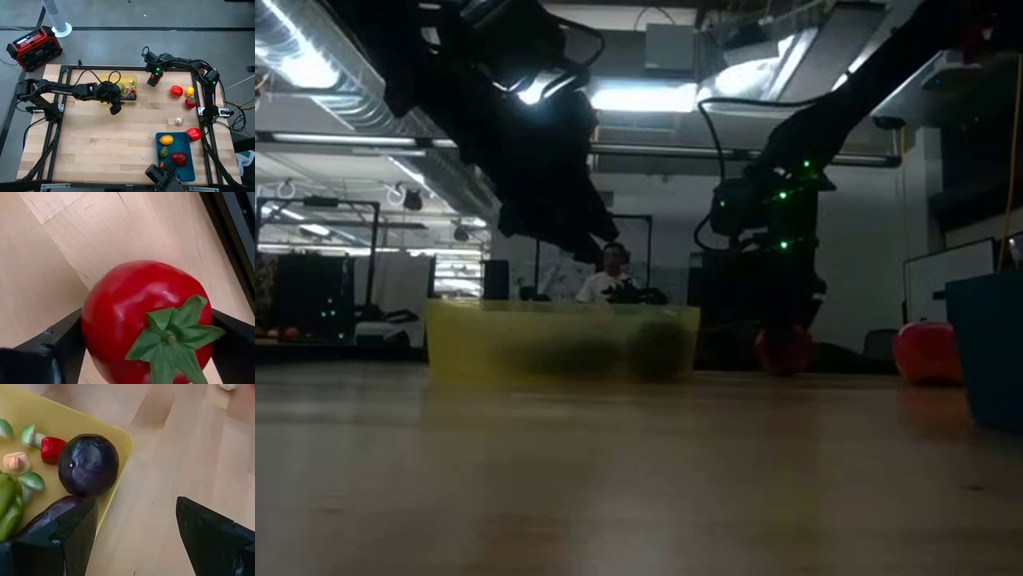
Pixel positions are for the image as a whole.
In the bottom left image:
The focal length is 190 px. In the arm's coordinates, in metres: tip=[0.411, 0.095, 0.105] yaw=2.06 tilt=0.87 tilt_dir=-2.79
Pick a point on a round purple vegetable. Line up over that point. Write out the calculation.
Round purple vegetable: at (88, 464)
Going straight down, the gripper lands at: (107, 539)
Offset right in the picture ~ -0.027 m
Offset up in the picture ~ 0.056 m
Picture right, in the arm's axes = (cos(yaw), sin(yaw)) = (cos(2.06), sin(2.06)) = (-0.470, 0.883)
Picture up, in the arm's axes = (-sin(yaw), cos(yaw)) = (-0.883, -0.470)
Move = offset right * picture right + offset up * picture up = -0.027 * (-0.470, 0.883) + 0.056 * (-0.883, -0.470) = (-0.037, -0.050) m
Goal = tip + move = (0.411, 0.095) + (-0.037, -0.050) = (0.374, 0.045) m
Length of the move = sqrt((-0.037)**2 + (-0.050)**2) = 0.062 m
Lined up already (within 0.02 m)? 0.062 >= 0.02, so no
